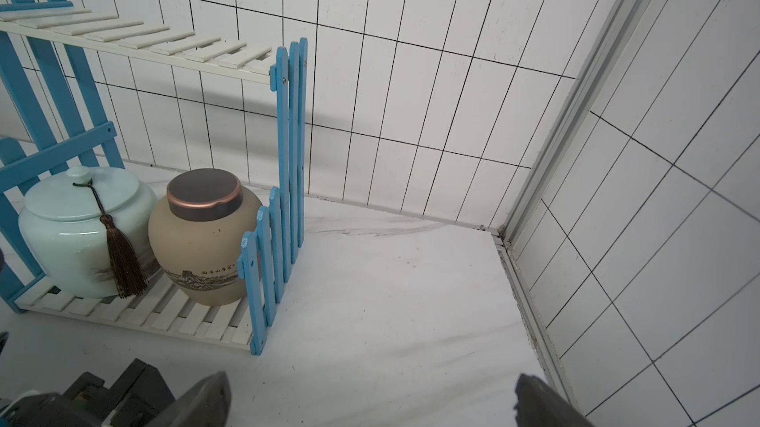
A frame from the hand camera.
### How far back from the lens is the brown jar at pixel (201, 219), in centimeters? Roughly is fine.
31

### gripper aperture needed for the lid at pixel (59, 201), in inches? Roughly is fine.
2

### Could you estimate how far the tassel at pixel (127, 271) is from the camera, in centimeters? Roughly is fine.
33

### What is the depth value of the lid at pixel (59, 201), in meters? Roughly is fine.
0.31

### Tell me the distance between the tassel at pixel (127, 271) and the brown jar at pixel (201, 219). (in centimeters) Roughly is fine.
11

